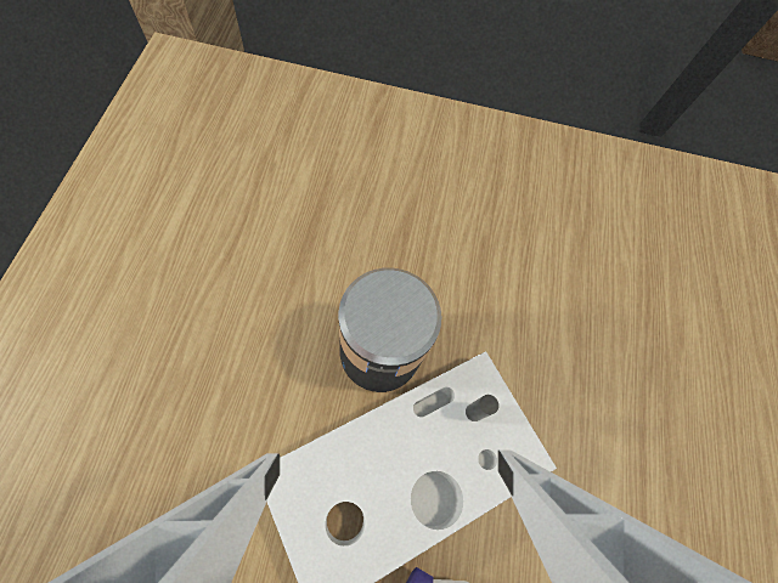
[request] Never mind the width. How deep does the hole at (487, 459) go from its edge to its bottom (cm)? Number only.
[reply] 1.4
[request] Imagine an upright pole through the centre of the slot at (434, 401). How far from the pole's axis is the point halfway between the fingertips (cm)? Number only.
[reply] 7.9
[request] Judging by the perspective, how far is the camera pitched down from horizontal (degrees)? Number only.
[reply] 66
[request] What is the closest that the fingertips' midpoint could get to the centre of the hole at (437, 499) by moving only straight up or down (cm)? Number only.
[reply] 5.9
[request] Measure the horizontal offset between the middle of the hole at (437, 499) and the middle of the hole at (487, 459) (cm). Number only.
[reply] 5.1
